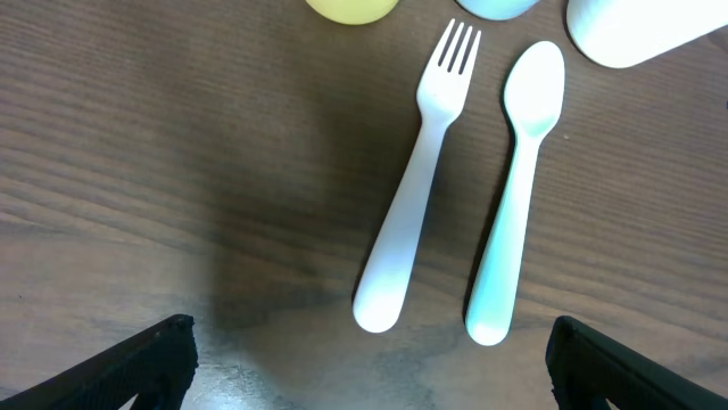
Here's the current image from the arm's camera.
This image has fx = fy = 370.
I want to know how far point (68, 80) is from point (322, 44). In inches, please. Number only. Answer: 4.7
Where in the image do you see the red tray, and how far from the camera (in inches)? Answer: Not in the image.
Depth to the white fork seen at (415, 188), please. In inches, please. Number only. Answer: 7.0
